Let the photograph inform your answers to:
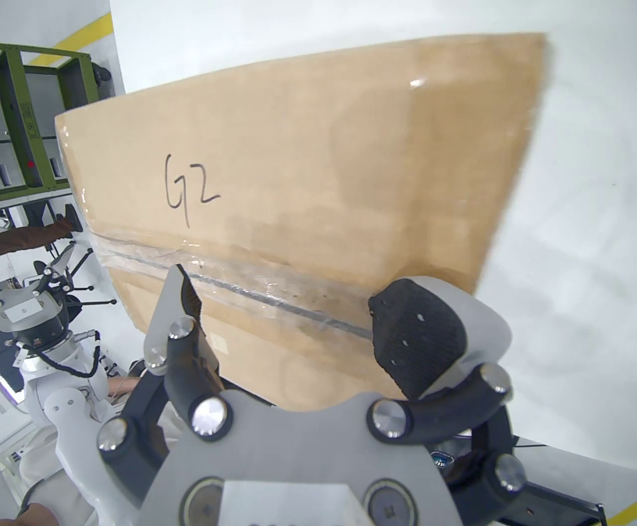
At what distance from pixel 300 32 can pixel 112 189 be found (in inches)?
8.64

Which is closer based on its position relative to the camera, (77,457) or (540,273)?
(540,273)

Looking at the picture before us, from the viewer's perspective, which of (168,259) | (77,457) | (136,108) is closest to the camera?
(136,108)

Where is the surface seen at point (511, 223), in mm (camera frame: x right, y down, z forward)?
(186, -28, 202)

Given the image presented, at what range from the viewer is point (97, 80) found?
1.174 metres

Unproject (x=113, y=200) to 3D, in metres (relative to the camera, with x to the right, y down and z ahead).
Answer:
(-0.154, -0.044, 0.188)

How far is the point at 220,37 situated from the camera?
25.0 cm

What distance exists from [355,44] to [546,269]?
0.268 m

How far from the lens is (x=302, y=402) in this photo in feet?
0.615

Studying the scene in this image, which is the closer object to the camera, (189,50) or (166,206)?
(166,206)

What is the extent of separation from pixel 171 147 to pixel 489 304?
317 millimetres

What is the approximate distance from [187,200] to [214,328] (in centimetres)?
10.8

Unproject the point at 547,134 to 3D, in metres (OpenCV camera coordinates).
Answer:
(0.188, -0.094, 0.164)

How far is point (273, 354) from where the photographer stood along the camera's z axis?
0.179 metres

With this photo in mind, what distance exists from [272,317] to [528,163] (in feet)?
0.779

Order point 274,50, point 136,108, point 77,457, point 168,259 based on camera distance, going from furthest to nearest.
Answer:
point 77,457 → point 274,50 → point 168,259 → point 136,108

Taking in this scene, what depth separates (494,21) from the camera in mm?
150

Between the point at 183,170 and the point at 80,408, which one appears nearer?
the point at 183,170

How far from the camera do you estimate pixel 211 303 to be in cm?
18.7

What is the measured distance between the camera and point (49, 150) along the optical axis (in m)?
1.300

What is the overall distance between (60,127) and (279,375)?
268 mm

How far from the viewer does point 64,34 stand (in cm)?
126.1

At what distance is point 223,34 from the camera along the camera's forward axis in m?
0.248
